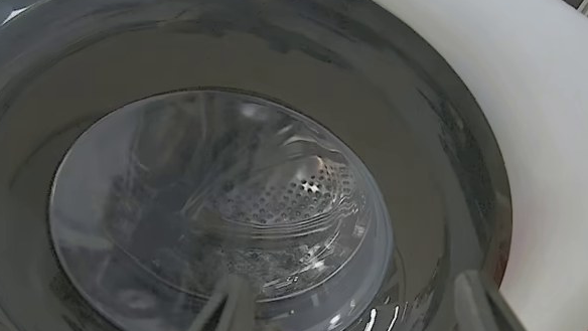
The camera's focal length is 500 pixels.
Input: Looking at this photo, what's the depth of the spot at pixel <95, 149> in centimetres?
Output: 41.3
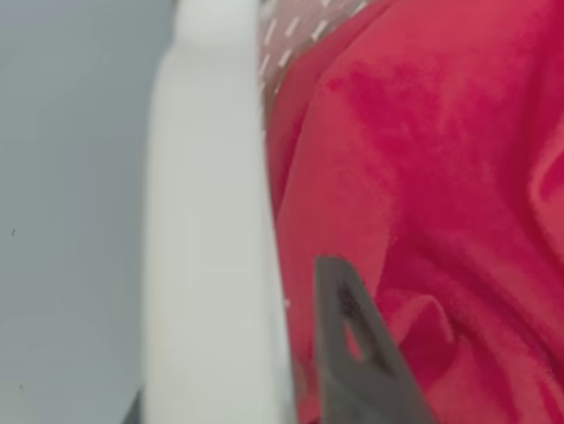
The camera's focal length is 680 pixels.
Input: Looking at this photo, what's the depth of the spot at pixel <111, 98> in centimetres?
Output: 21.5
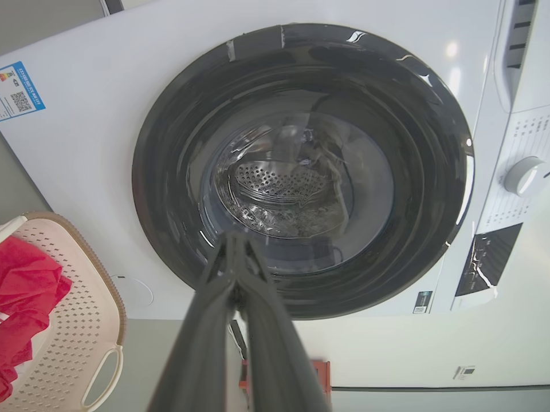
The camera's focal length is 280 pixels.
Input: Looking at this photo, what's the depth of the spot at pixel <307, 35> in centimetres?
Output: 28.3
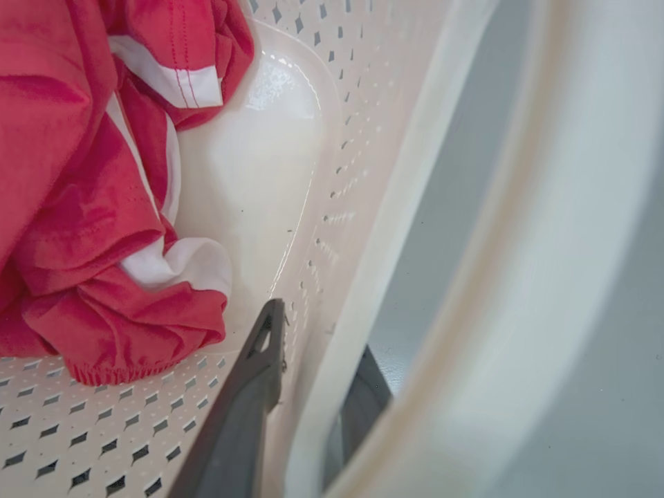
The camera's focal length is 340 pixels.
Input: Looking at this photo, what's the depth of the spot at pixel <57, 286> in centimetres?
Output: 11.3
